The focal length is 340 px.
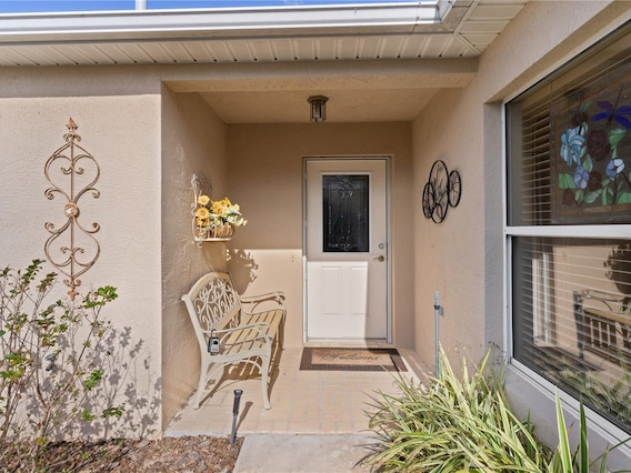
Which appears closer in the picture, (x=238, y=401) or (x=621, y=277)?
(x=621, y=277)

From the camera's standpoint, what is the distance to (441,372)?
1981 mm

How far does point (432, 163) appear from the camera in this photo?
117 inches

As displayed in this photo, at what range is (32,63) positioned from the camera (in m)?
2.12

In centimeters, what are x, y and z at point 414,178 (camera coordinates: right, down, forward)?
(105, -61, 356)

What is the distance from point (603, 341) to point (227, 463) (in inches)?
77.6

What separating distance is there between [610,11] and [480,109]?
88 cm

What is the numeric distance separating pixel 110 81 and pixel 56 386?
6.49ft

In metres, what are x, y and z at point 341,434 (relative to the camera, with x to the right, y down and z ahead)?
(0.16, 1.25, 2.12)

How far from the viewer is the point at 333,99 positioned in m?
2.93

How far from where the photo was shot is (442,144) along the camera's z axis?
277 centimetres

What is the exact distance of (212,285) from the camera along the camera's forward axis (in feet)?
9.33

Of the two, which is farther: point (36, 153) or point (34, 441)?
point (36, 153)

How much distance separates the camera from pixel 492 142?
2067 millimetres

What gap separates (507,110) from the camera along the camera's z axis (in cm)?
205

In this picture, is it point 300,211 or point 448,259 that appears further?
point 300,211

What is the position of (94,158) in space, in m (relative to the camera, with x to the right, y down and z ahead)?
(-1.44, -0.51, 2.16)

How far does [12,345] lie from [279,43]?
247 centimetres

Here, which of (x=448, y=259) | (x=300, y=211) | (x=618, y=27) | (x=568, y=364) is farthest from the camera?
(x=300, y=211)

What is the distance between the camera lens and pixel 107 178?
2157 mm

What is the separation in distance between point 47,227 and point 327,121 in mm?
2633

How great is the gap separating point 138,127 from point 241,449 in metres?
2.11

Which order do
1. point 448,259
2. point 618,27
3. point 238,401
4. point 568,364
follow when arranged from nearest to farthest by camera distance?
point 618,27, point 568,364, point 238,401, point 448,259
